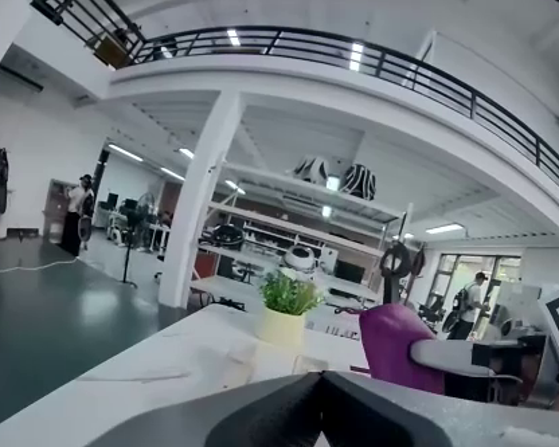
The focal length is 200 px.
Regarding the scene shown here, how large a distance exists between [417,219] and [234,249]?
12.517 feet

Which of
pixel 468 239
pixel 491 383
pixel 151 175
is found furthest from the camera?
pixel 151 175

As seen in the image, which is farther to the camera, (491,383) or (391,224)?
(391,224)

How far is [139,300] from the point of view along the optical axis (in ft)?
7.23

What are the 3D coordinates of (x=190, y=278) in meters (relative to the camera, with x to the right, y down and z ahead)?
(-0.984, 0.560, 2.123)

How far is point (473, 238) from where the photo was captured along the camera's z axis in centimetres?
335.3

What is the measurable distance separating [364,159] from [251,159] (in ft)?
7.48

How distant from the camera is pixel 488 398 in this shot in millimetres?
72

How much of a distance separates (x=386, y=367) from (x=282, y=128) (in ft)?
11.06

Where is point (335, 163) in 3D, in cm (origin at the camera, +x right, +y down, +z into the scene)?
(95.1, -110.0, 353.8)

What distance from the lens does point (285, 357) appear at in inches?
14.58

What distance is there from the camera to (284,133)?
324.7 centimetres

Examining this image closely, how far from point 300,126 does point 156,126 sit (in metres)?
3.07

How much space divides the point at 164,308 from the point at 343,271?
2217mm

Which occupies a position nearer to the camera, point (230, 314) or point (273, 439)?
point (273, 439)

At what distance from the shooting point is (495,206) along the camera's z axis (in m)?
2.12

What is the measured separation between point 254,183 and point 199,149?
0.78 m

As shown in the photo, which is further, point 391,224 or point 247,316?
point 391,224

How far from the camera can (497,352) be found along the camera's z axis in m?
0.08

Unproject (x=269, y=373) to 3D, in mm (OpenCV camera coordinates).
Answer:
(-29, 266, 304)

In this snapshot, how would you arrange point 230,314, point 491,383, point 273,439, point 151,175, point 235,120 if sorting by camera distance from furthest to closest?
point 151,175
point 235,120
point 230,314
point 491,383
point 273,439

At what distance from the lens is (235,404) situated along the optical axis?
0.06 m

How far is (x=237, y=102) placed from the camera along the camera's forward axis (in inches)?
85.38
